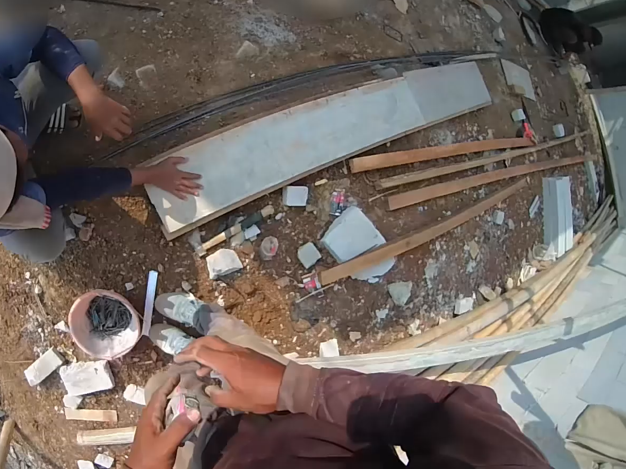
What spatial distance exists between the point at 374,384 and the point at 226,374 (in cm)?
17.2

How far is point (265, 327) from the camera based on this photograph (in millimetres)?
1266

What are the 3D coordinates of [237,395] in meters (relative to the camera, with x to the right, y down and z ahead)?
(-0.081, 0.187, 0.339)

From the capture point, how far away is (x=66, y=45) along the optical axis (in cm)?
52.0

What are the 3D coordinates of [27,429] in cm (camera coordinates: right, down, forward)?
(-126.9, 92.5, 86.7)

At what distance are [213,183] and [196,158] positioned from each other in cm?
10.2

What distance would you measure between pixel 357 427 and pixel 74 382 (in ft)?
3.87

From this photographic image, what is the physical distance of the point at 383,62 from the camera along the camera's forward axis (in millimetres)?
1483

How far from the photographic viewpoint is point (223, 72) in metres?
1.14

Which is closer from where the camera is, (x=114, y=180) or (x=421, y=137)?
(x=114, y=180)

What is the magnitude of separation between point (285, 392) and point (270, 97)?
115.3 centimetres

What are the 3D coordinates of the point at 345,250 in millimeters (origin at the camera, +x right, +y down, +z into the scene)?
(133, 62, 1336)

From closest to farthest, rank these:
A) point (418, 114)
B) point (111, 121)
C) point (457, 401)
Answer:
point (457, 401)
point (111, 121)
point (418, 114)

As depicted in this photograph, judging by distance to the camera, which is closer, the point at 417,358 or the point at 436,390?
the point at 436,390

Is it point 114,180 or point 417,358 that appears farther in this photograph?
point 417,358

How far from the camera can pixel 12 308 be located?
838 millimetres

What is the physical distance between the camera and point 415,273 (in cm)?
155.7

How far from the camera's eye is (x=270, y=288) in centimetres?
127.9

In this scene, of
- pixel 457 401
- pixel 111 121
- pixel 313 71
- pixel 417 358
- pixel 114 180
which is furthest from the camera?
pixel 313 71

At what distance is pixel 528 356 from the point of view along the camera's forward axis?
1637 mm

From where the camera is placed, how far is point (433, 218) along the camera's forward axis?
158.5 cm

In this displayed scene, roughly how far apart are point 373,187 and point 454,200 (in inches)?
22.13

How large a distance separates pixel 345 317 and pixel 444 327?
24.10 inches
